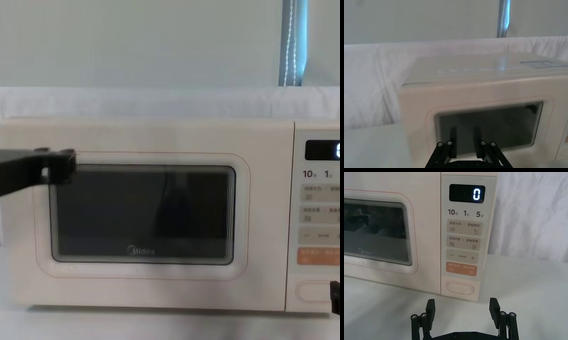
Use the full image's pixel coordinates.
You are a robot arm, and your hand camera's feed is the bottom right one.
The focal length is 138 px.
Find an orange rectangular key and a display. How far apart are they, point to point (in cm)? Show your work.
Orange rectangular key: pixel (461, 269), depth ≈ 26.0 cm
Display: pixel (467, 194), depth ≈ 20.2 cm
Difference in the image plane ≈ 11.5 cm
Depth difference = 26.0 - 20.2 = 5.8 cm
Straight-line distance = √(difference in the image plane² + depth difference²) = √(11.5² + 5.8²) = 12.9 cm
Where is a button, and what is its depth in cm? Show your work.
Position in the image: (459, 288)
Edges: (446, 285), (473, 290)
Span in pixels = √((473 - 446)² + (290 - 285)²) = 27 px
Actual span ≈ 5.6 cm
Distance from the camera = focal length · actual span / span in pixels = 138 · 5.6 / 27 = 28.6 cm
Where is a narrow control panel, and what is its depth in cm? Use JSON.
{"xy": [464, 238], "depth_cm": 23.3}
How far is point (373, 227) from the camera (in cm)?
26.8
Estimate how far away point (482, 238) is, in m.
0.226
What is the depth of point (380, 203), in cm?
23.9
